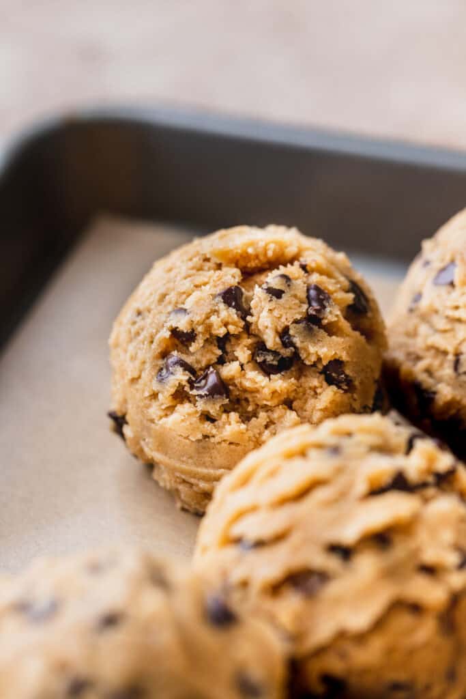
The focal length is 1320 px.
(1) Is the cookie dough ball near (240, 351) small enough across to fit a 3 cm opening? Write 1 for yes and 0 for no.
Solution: 0
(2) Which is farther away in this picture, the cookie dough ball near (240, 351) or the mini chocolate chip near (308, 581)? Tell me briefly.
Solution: The cookie dough ball is further away.
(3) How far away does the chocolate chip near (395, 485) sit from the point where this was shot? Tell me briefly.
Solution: I'd estimate 19.9 cm.
